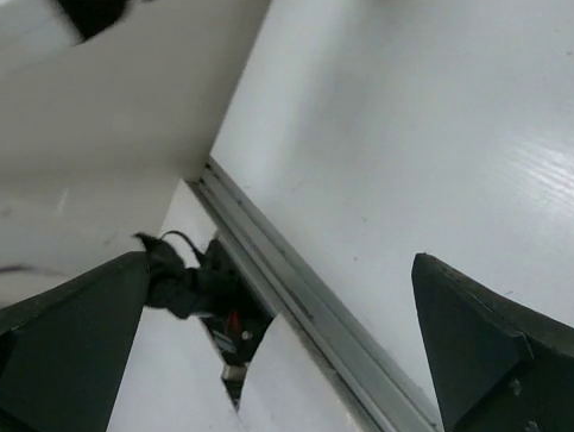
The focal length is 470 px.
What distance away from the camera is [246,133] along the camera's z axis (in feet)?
2.277

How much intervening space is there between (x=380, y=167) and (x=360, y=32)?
0.172m

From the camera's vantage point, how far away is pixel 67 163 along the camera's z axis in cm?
75.1

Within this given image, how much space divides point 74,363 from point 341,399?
1.226ft

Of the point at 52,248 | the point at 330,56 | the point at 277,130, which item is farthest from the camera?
the point at 277,130

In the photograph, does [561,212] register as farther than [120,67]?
No

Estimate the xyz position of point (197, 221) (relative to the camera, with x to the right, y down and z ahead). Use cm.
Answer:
(-14.3, 0.9, 75.4)

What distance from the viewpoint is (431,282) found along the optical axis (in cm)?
13.0

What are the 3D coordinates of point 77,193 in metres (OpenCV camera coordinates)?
(-0.349, -0.038, 0.781)

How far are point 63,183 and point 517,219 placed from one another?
685mm

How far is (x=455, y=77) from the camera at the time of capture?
1.324 feet

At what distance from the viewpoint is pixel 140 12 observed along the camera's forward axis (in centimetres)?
69.8

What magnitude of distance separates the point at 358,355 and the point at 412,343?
66 mm

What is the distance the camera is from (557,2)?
13.35 inches

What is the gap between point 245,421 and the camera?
1.807 feet

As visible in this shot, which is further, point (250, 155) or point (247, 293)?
point (250, 155)

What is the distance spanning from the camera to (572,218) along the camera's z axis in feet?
1.002

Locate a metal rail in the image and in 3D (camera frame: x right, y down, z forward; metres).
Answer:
[315, 296], at (0.031, 0.087, 0.506)
